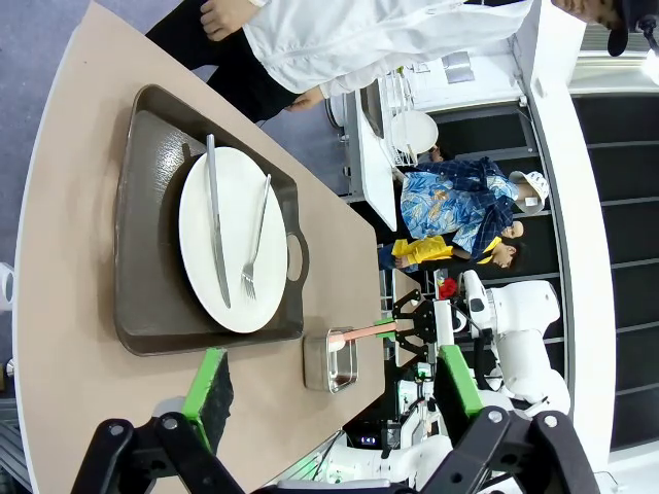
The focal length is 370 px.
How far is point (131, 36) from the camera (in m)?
0.343
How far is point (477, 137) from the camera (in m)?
4.799
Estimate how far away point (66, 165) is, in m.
0.274
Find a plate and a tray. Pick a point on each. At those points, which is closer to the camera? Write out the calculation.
Plate: at (241, 179), depth ≈ 52.5 cm
Tray: at (161, 318), depth ≈ 37.4 cm
Compare the depths: 37.4 < 52.5
Answer: tray
